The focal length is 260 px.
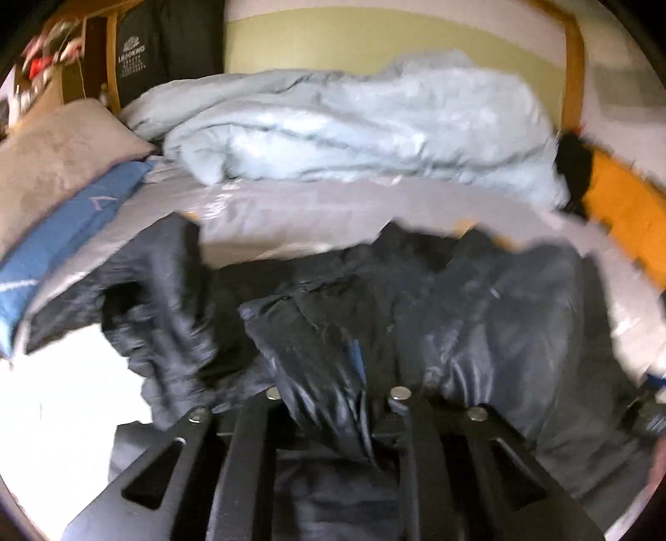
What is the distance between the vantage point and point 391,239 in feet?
0.97

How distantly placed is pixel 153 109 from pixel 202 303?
0.71 meters

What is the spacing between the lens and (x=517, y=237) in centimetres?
37.2

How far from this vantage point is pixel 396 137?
0.47 meters

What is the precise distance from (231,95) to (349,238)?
1.677 feet

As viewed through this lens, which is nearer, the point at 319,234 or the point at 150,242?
the point at 150,242

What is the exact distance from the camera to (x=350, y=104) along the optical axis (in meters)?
0.52

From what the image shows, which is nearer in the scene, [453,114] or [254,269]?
[254,269]

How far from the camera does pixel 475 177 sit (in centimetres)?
53.3

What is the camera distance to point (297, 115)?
45.5 centimetres

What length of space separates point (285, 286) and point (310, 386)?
0.19 meters

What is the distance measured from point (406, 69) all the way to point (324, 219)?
2.106 feet

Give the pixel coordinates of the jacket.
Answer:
(500, 312)

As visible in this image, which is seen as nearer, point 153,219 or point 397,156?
point 153,219

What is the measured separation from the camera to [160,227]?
0.20 m

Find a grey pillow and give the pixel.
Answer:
[54,167]

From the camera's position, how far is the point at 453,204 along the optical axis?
44.7 centimetres

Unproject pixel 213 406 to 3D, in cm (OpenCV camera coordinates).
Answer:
(-8.6, 9.4, 15.4)

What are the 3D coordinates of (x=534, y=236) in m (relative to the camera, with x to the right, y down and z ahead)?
(0.389, -0.076, 0.373)
